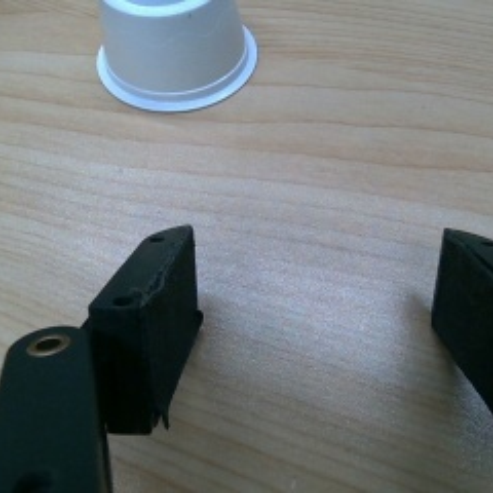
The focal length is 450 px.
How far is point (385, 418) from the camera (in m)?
0.096
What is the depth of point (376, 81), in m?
0.147
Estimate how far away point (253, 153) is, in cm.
13.2
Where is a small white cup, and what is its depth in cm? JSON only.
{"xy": [177, 56], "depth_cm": 12.8}
